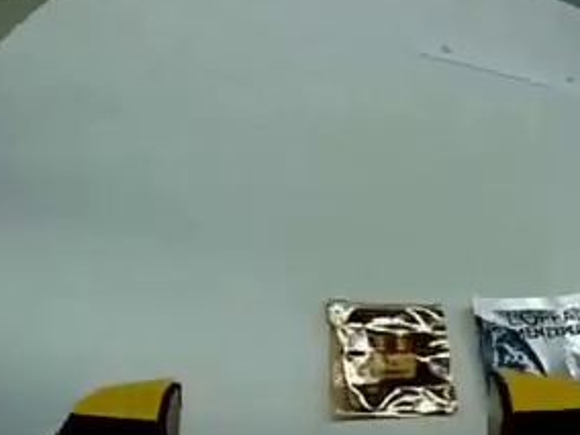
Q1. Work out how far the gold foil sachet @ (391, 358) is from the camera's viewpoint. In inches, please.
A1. About 8.1 in from the camera.

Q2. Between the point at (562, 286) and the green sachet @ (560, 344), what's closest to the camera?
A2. Pretty sure it's the green sachet @ (560, 344).

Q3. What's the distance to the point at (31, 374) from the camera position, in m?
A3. Approximately 0.170 m.

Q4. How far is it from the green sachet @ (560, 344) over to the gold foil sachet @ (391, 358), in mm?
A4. It's about 109 mm.

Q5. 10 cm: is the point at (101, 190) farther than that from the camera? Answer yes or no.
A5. Yes.

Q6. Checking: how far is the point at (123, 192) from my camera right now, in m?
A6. Roughly 0.251 m.

